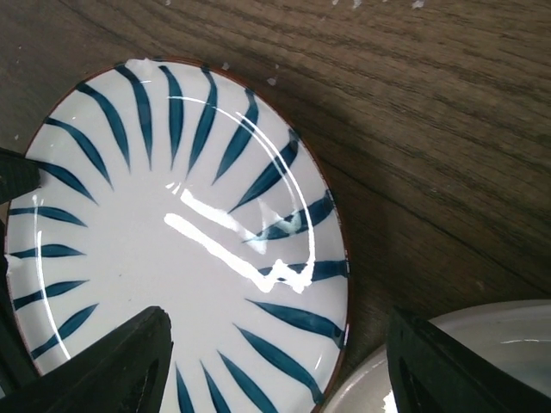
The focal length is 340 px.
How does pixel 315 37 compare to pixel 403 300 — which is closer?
pixel 403 300

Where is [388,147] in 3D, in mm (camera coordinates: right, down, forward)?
(50, -26, 147)

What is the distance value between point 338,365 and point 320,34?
153 millimetres

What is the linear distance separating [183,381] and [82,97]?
15.8cm

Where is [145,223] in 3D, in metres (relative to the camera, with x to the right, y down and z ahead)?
(-0.069, 0.009, 0.181)

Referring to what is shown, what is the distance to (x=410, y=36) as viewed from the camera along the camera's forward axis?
0.478 ft

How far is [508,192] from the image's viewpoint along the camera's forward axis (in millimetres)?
126

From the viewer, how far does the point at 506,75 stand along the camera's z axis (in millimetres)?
129

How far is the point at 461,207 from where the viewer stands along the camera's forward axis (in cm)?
13.3

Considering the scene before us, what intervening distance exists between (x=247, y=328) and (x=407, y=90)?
12.9 centimetres

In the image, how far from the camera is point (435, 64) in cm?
14.1

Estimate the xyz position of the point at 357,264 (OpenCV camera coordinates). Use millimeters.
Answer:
(37, 26, 150)

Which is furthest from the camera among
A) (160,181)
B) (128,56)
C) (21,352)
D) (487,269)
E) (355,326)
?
(21,352)

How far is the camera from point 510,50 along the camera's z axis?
12.9 centimetres

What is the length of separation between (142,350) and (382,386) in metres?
0.100

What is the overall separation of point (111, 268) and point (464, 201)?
0.181m

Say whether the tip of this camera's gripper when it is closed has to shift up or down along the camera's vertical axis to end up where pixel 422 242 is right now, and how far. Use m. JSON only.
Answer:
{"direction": "up", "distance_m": 0.020}

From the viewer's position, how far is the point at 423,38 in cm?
14.3

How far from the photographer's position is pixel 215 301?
0.545 feet

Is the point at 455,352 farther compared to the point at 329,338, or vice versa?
the point at 329,338

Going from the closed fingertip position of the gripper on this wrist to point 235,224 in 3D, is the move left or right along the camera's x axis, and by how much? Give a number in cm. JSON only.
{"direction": "left", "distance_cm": 2.0}

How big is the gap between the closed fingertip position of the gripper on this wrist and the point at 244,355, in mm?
74

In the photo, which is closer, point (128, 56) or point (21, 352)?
point (128, 56)

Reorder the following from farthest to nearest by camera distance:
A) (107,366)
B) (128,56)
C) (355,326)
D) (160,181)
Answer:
(128,56) → (160,181) → (355,326) → (107,366)

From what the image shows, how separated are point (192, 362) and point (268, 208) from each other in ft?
0.295

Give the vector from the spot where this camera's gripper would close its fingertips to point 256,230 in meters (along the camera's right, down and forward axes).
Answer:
(-0.009, -0.023, 0.060)

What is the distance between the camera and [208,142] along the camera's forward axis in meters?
0.160
